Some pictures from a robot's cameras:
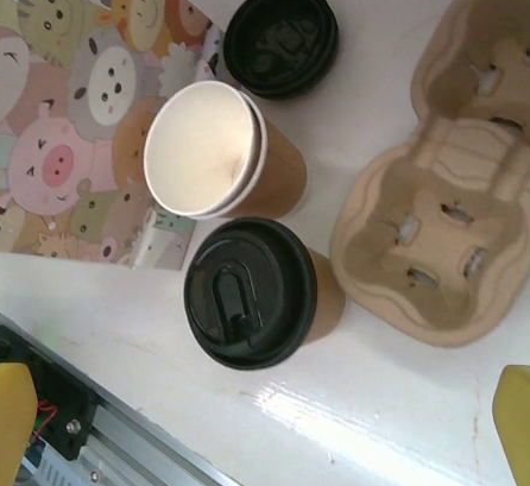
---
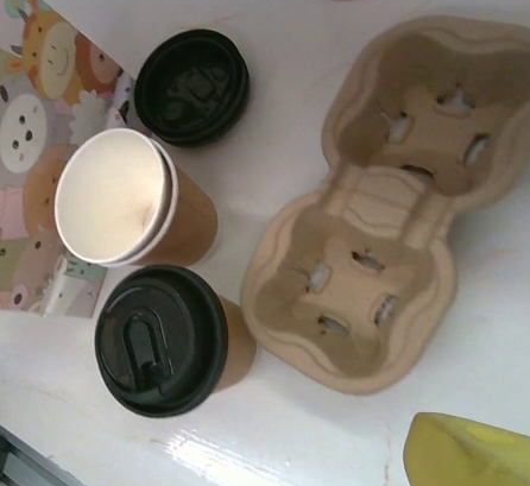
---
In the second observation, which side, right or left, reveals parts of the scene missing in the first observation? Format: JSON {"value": "right"}
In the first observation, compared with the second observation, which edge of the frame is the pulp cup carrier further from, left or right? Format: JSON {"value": "left"}
